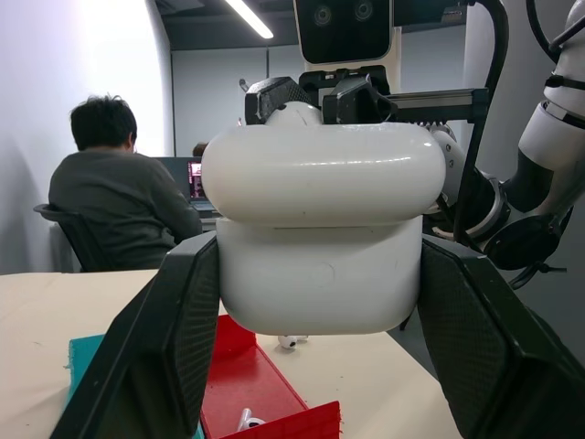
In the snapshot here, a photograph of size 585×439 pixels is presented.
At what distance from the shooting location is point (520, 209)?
31.9 centimetres

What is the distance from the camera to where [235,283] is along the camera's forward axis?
8.6 cm

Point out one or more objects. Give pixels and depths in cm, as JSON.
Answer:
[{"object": "seated person", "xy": [114, 202], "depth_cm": 94.4}, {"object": "white case", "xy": [320, 275], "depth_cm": 8.3}]

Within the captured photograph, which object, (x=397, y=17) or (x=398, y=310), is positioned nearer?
(x=398, y=310)

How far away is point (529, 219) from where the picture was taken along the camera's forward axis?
1.032 ft

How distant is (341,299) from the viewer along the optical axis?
0.083 m

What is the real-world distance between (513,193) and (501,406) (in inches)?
12.43

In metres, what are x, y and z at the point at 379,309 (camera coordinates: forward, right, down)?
(0.083, 0.022, 0.021)

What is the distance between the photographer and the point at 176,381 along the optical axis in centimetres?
6.2

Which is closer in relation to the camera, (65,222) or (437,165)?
(437,165)

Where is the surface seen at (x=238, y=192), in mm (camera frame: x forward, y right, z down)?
(74, -10, -6)

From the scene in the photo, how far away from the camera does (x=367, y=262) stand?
3.23 inches

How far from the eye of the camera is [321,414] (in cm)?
21.1

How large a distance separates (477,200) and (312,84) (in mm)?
213

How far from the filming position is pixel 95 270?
3.058 ft

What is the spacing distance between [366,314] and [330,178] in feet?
0.111

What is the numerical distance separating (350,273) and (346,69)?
0.118m

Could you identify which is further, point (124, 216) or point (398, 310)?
point (124, 216)
